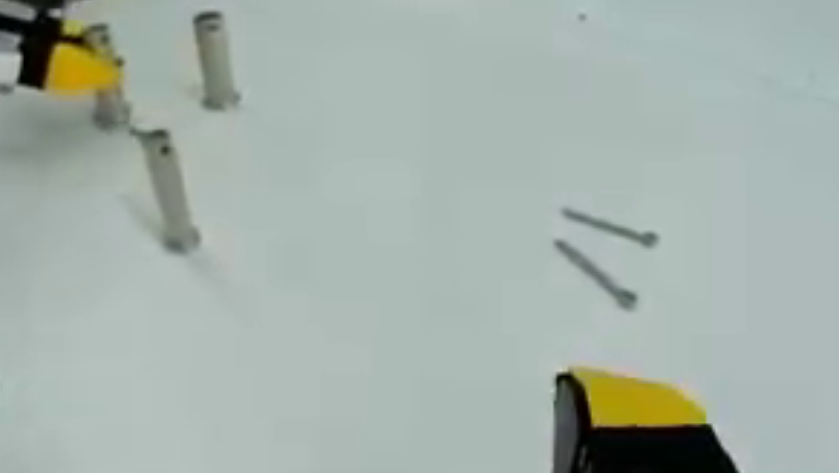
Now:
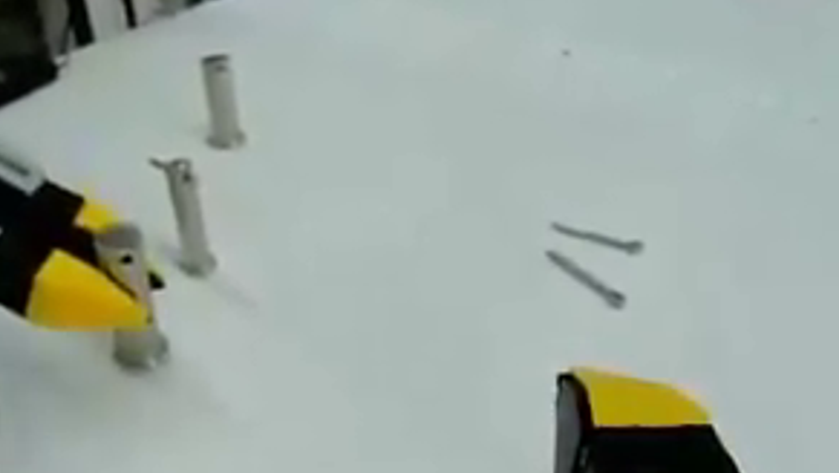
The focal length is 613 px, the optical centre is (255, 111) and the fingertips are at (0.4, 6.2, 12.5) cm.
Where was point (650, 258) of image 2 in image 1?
[663, 250]
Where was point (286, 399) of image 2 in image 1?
[272, 392]
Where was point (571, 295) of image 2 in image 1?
[580, 289]
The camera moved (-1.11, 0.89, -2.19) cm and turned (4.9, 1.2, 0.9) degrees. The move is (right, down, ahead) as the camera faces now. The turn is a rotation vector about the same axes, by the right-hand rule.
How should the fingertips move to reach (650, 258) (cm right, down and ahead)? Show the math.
Same point in image 1: (663, 250)
Lens distortion: too large to triangulate
Depth ≈ 26.3 cm
Right of the camera ≈ 20.4 cm
Down from the camera ≈ 7.6 cm
Offset = (right, down, depth) − fingertips = (20.4, 7.6, 26.3) − (0.4, 6.2, 12.5) = (20.0, 1.4, 13.8) cm
Between the fingers? no
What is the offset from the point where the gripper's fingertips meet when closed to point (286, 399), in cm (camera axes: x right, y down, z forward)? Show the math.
Same point in image 1: (272, 392)
Lens distortion: noticeable, but triangulation still works here
Without the rotation = (272, 392) rotated by (-4.9, -1.2, -0.9) degrees = (265, 458)
Shift in y = 458 − 399 = 59 px
Pixels from centre = 458 − 111 = 347 px
Depth = (focal length × move down − pixels from centre × move ahead) ÷ shift = (613 × 0.89 − 347 × (-2.19)) ÷ 59 = (545.57 − (-759.93)) ÷ 59 = 1305.5 ÷ 59 = 22.1 cm
Right of the camera ≈ 1.2 cm
Down from the camera ≈ 11.2 cm
Offset = (right, down, depth) − fingertips = (1.2, 11.2, 22.1) − (0.4, 6.2, 12.5) = (0.8, 5.0, 9.6) cm
Between the fingers? no
